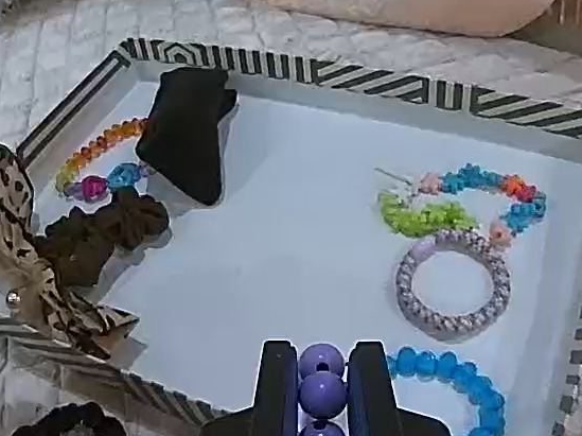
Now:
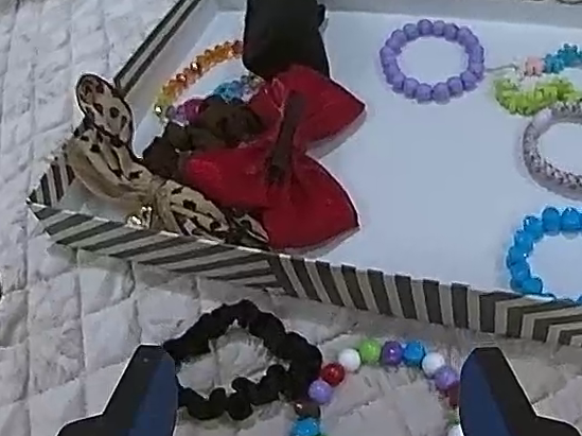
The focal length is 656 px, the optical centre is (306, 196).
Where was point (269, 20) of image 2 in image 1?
[167, 109]
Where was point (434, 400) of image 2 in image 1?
out of view
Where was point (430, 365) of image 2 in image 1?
out of view
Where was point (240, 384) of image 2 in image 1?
out of view
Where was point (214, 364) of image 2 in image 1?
out of view
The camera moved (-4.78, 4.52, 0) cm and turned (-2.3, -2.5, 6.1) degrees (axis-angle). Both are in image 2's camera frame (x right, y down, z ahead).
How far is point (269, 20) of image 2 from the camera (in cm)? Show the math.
Match in image 1: (167, 109)
Lens distortion: small
Without the rotation = (167, 109) rotated by (2.3, 2.5, -6.1) degrees = (186, 97)
Disparity in x = 186 - 269 = -83 px
Pixels from centre = 186 - 306 = -120 px
Depth = (focal length · move right - pixels from centre · move ahead) / disparity = (656 · (-4.78) - (-120) · 0) / (-83) = (-3135.68 - 0) / (-83) = -3135.68 / (-83) = 37.8 cm
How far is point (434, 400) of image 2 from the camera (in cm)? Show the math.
Match in image 1: out of view, so can't triangulate
Depth ≈ 24.7 cm
